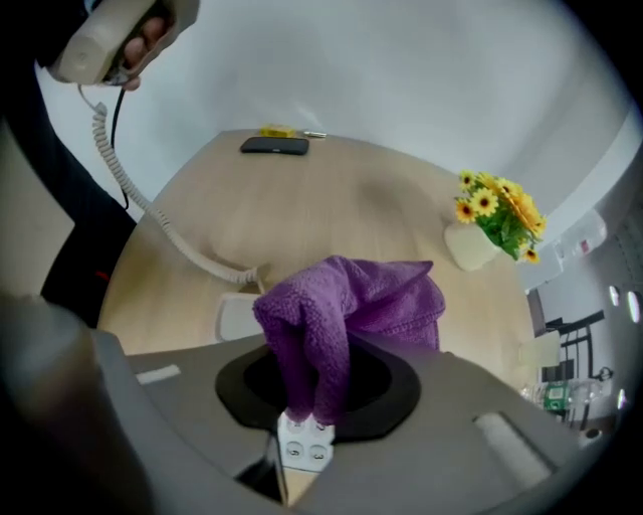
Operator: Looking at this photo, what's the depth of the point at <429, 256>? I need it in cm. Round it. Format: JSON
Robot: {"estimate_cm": 23}
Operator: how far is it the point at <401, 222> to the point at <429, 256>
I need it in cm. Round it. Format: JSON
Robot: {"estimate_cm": 8}
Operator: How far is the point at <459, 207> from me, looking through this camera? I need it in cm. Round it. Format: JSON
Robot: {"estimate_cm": 18}
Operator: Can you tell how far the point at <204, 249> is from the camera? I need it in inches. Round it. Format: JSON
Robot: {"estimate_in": 7}
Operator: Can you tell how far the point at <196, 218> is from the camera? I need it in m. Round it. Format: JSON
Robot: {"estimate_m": 0.21}
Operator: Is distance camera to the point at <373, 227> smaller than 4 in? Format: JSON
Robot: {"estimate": false}
